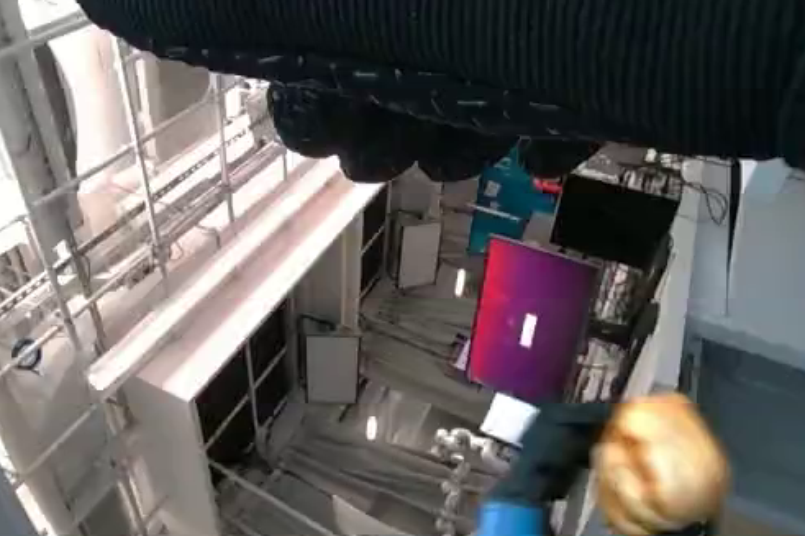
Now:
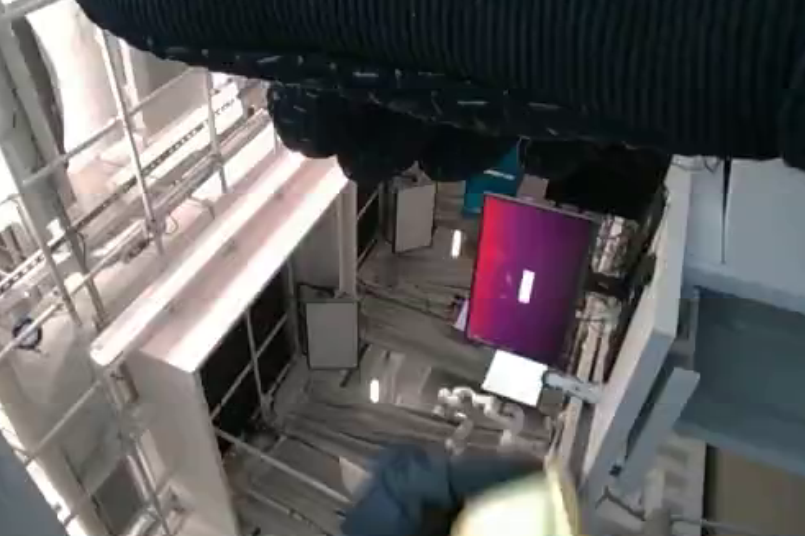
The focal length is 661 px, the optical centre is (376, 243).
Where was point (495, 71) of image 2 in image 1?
on the gripper
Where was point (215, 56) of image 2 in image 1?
on the gripper
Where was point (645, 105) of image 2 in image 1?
on the gripper
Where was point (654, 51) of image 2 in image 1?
on the gripper
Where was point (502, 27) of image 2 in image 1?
on the gripper
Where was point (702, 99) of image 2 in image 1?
on the gripper
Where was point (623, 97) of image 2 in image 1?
on the gripper
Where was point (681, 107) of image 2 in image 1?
on the gripper
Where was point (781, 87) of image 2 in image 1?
on the gripper
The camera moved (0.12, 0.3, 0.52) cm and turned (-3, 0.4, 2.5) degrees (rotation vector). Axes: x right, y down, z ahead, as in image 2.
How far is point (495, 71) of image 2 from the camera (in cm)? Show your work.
Match in image 1: it moves with the camera, so can't triangulate
Estimated depth ~ 6.6 cm
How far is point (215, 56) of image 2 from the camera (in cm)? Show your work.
Match in image 1: it moves with the camera, so can't triangulate
Estimated depth ~ 8.1 cm
